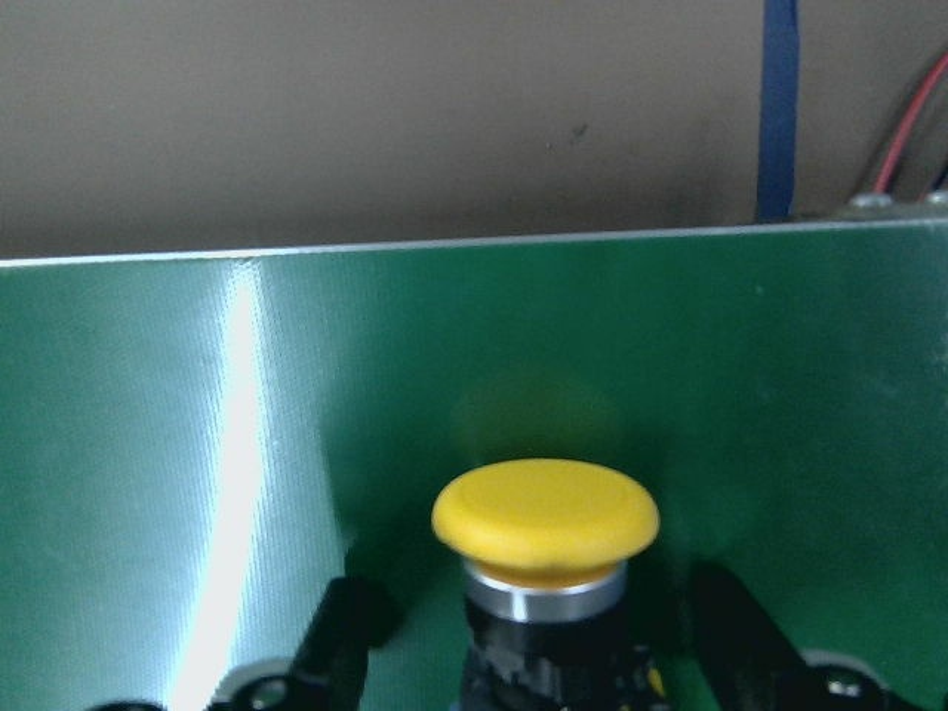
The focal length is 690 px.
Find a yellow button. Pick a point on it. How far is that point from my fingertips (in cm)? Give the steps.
Where the fingertips would meet: at (527, 603), depth ≈ 16.0 cm
Yellow button: at (538, 522), depth ≈ 11.1 cm
Ahead = object depth - fingertip depth = 11.1 - 16.0 = -4.9 cm
Right of the fingertips ≈ -0.2 cm
Down from the fingertips ≈ -3.1 cm
Total distance = √(ahead² + right² + down²) = √((-4.9)² + (-0.2)² + (-3.1)²) = 5.8 cm
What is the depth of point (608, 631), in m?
0.113
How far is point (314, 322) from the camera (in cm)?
13.7
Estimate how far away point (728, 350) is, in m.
0.134
